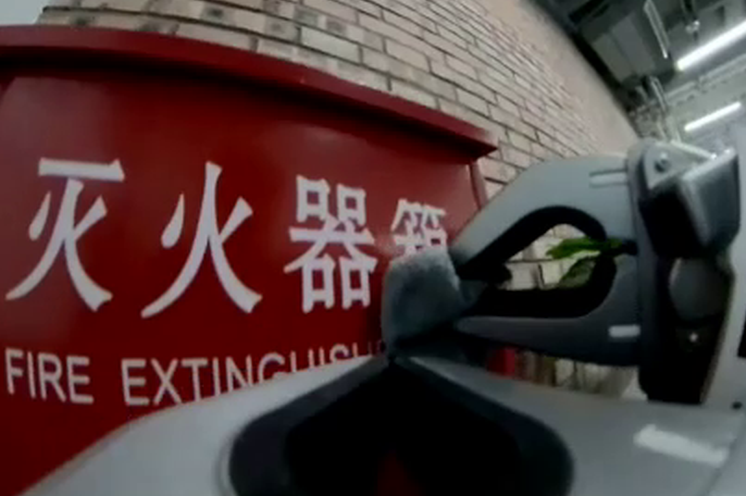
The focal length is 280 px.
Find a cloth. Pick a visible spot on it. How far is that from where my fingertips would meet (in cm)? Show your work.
Where the fingertips would meet: pixel (395, 348), depth ~ 11.0 cm
Cloth: pixel (422, 297), depth ~ 12.6 cm
Ahead = object depth - fingertip depth = 12.6 - 11.0 = 1.6 cm
Right of the fingertips ~ 1.4 cm
Down from the fingertips ~ -1.8 cm
Straight-line distance = sqrt(ahead**2 + right**2 + down**2) = sqrt(1.6**2 + 1.4**2 + (-1.8)**2) = 2.8 cm
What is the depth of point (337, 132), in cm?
15.7
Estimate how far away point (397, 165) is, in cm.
17.4
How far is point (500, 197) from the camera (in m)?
0.126
